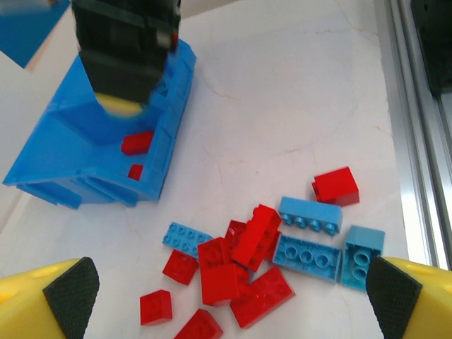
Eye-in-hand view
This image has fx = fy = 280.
Q1. Verify: width of the long red lego at pixel (x=250, y=251) > 7 centimetres?
A1. no

Q2. What's the real length of the long red lego at pixel (x=250, y=251), longest dimension?
A2. approximately 6.3 centimetres

Q3. How wide does the hand have to open to take the red plastic brick at pixel (x=156, y=310)?
A3. approximately 3.6 centimetres

Q4. What's the distance from my viewpoint to the red plastic brick at pixel (x=156, y=310)?
A4. approximately 31.5 centimetres

